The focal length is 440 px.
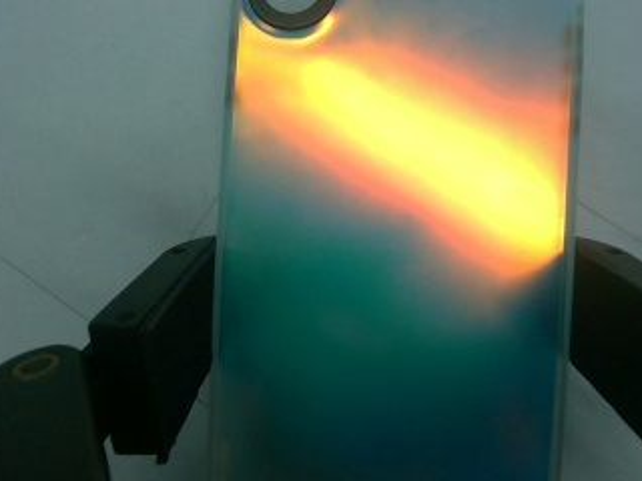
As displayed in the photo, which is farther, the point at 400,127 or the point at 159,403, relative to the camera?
the point at 400,127

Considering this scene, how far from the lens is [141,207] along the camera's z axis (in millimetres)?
115

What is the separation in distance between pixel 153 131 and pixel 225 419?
0.245 feet

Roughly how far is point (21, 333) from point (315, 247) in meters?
0.087

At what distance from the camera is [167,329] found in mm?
67

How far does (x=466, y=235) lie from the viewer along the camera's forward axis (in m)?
0.081

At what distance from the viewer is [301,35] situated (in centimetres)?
8.6

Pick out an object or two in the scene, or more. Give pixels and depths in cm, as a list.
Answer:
- flat teal-orange phone case (394, 251): 8.1 cm

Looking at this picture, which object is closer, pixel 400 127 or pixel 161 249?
pixel 400 127

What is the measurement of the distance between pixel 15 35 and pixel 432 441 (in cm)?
14.4

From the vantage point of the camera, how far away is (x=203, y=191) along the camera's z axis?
0.372 ft

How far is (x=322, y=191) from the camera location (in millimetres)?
85

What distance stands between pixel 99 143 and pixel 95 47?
26 millimetres

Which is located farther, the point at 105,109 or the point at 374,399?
the point at 105,109

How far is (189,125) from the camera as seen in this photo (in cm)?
11.4

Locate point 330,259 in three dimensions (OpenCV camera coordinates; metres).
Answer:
(0.002, 0.004, 0.082)

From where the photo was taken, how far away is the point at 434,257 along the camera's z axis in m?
0.081

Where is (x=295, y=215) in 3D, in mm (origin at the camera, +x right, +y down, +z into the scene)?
(-5, -5, 84)
